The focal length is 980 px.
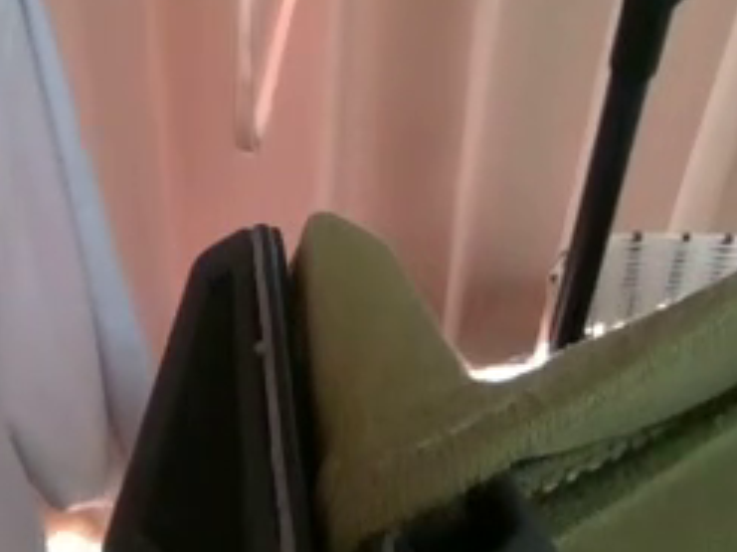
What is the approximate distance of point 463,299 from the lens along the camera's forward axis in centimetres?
113.0

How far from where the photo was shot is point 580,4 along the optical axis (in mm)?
965

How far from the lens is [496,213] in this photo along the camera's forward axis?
3.517 ft

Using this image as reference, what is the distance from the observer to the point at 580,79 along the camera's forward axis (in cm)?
102.0

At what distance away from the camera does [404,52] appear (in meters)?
0.883

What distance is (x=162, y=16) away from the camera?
73.3cm

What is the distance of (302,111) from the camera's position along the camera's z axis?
0.857 meters

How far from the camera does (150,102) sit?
769mm

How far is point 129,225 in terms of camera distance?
826mm
